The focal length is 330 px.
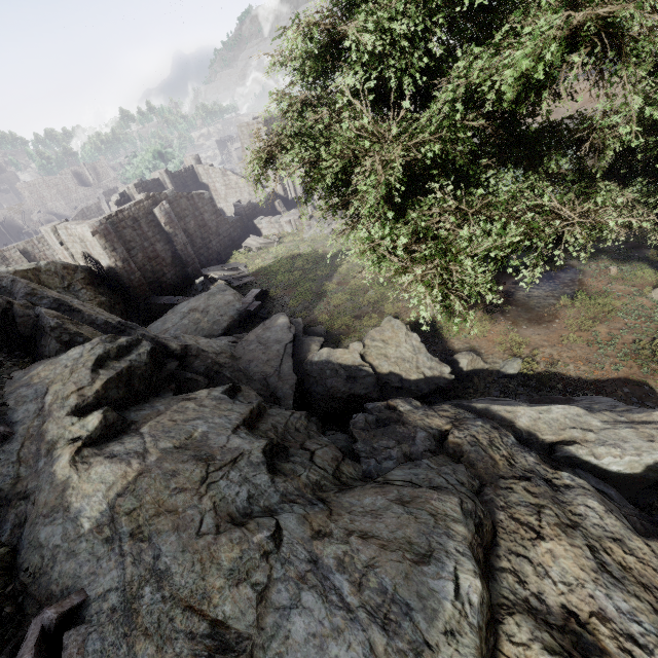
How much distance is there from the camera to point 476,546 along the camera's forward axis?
3.81 metres

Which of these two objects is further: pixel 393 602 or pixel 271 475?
pixel 271 475

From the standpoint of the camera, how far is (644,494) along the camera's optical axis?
7422 mm

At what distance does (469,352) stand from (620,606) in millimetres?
8877

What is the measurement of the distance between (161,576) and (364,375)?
26.4ft

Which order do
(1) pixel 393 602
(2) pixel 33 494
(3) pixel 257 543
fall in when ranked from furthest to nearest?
(2) pixel 33 494 > (3) pixel 257 543 > (1) pixel 393 602

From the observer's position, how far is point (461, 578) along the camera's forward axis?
333 cm

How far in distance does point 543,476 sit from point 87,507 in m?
7.11

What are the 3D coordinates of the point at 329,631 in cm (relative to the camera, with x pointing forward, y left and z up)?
(306, 0, -281)

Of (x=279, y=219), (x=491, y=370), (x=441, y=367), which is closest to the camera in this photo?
(x=441, y=367)

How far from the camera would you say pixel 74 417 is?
6.36 metres

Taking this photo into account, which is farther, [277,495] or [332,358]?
[332,358]

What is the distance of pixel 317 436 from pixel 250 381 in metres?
4.87

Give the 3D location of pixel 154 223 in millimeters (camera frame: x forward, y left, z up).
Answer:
(25047, 13267, 8023)

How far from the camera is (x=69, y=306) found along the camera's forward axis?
12.6 meters

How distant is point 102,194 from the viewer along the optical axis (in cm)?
5084

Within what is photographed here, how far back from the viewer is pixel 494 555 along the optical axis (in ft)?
13.5

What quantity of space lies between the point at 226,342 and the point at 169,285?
47.3ft

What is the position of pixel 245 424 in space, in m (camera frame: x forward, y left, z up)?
(6.27, 1.60, -1.81)

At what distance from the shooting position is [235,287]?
2492cm

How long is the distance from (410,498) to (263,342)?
11.3 meters

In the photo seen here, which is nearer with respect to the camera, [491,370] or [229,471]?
[229,471]

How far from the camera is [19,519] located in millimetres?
5043
